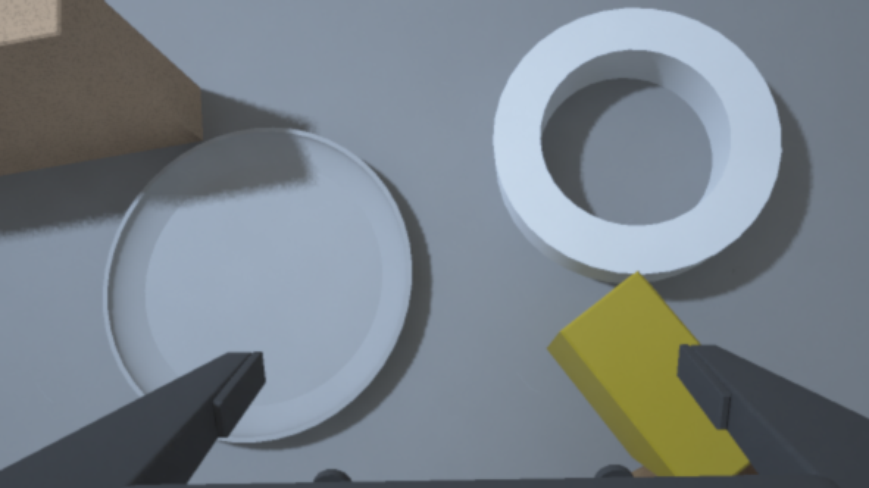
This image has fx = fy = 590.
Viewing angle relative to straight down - 15 deg
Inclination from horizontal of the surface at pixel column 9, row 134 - 90 deg
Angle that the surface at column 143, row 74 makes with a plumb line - 0 deg
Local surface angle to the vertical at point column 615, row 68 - 0 deg
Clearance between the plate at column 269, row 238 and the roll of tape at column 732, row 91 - 4 centimeters
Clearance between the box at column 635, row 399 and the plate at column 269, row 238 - 6 centimeters
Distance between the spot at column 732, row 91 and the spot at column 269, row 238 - 21 centimeters
